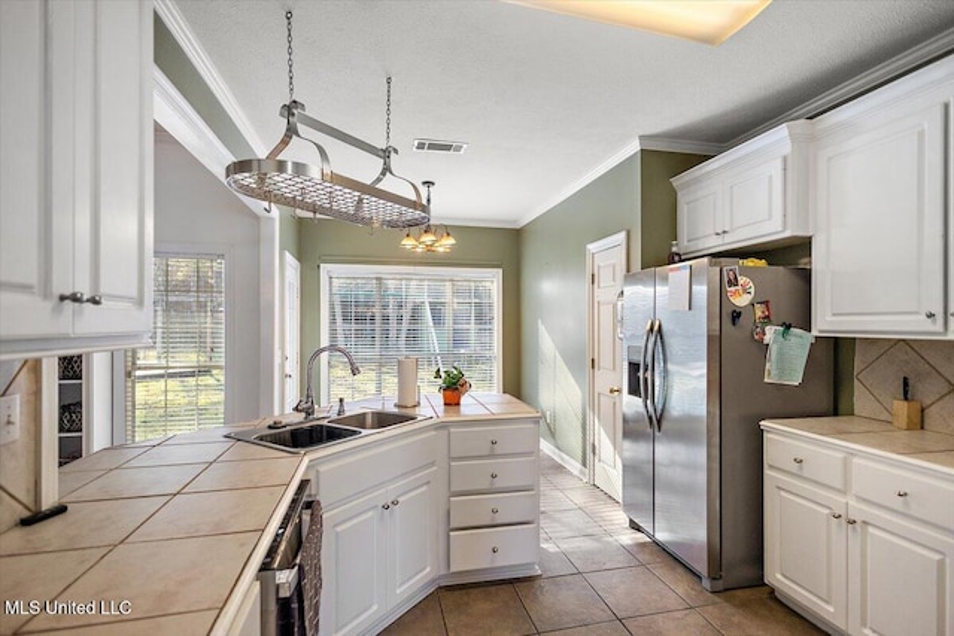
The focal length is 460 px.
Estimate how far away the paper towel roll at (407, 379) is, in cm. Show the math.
Endpoints: (408, 356), (407, 408)
Actual size ≈ 29.0 cm
Size in the image = √((408 - 407)² + (408 - 356)²) = 52 px
Depth = focal length · actual size / size in the image = 460 · 29.0 / 52 = 256.5 cm
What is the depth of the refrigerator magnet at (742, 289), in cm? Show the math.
Endpoints: (740, 275), (740, 307)
Actual size ≈ 16.1 cm
Size in the image = 307 - 275 = 32 px
Depth = focal length · actual size / size in the image = 460 · 16.1 / 32 = 231.4 cm
